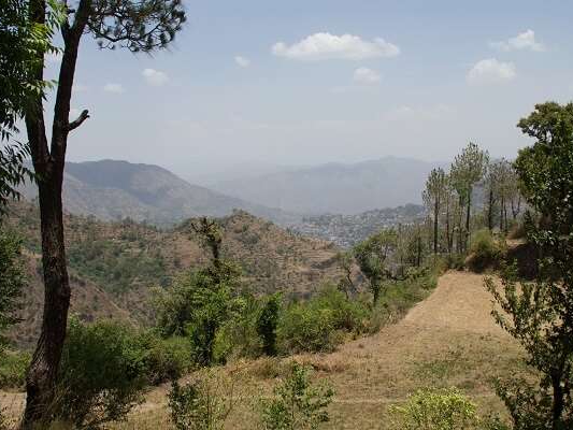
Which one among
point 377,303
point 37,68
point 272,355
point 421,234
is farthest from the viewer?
point 421,234

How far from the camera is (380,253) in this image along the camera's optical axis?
4260cm

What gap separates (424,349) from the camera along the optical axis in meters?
18.3

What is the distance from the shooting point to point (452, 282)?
29550 millimetres

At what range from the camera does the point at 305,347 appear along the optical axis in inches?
815

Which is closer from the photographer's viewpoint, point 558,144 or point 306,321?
point 558,144

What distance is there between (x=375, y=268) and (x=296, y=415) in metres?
30.7

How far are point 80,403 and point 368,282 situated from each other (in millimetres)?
36374

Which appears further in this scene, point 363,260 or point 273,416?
point 363,260

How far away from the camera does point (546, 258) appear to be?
6569 mm

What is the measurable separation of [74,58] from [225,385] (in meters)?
7.24

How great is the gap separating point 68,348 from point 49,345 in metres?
1.69

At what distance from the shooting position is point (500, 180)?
5044 cm

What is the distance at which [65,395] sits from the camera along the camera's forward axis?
741 cm

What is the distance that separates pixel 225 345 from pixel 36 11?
16.7 m

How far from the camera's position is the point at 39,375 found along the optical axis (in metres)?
7.27

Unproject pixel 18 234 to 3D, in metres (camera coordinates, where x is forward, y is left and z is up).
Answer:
(13.42, 7.34, -0.55)

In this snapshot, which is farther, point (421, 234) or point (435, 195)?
point (421, 234)

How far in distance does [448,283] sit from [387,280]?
42.4 feet

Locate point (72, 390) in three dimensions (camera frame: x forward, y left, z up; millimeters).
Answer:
(7881, 3426, -2817)

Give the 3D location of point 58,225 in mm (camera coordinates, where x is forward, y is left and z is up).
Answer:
(7647, 3547, -160)

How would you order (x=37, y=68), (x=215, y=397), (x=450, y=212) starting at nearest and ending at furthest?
(x=37, y=68), (x=215, y=397), (x=450, y=212)

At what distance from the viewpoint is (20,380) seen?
24.2 meters
